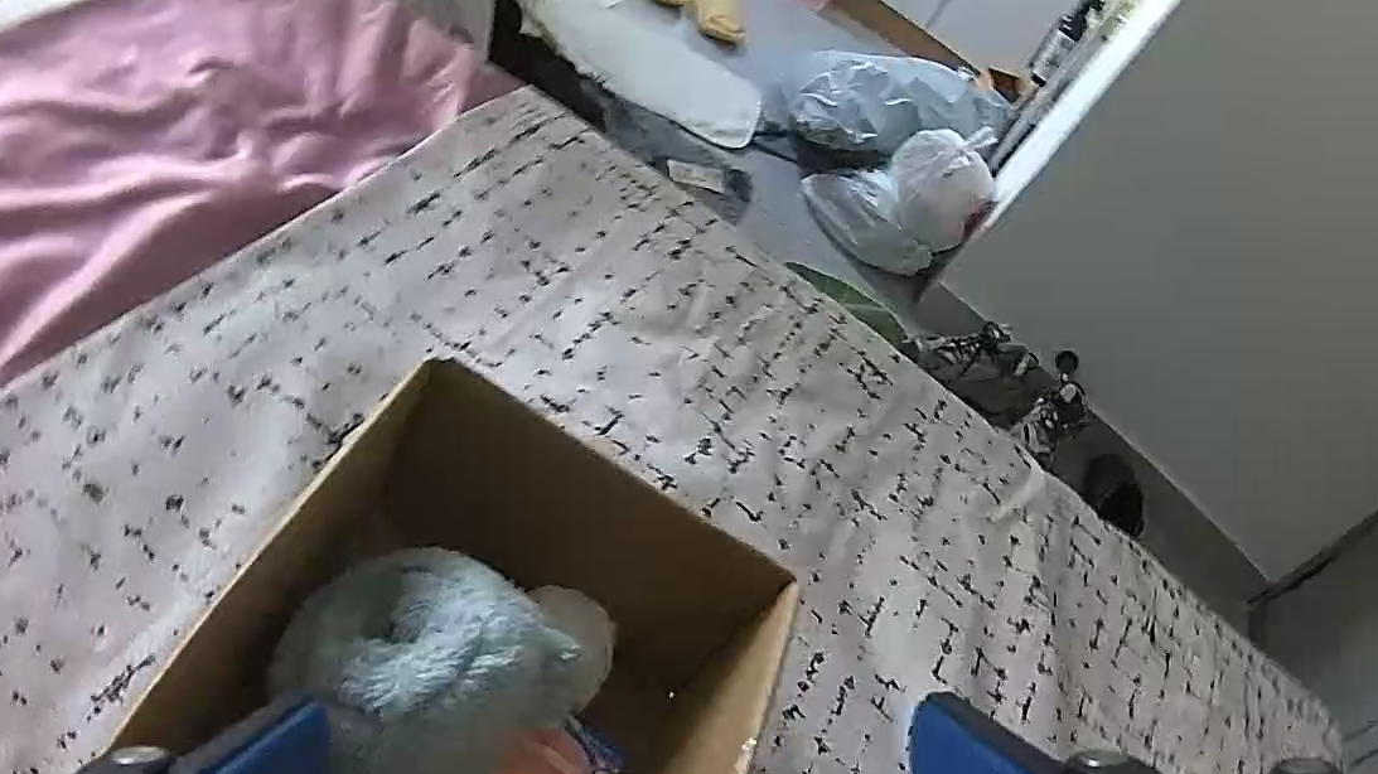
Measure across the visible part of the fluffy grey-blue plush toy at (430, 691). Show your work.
True span ≈ 7.5 cm
Opposite edges: (336, 579), (495, 768)
Span in the image = √((495 - 336)² + (768 - 579)²) = 247 px
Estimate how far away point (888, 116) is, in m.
1.50
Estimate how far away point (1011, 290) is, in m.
1.45
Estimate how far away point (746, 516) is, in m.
0.46
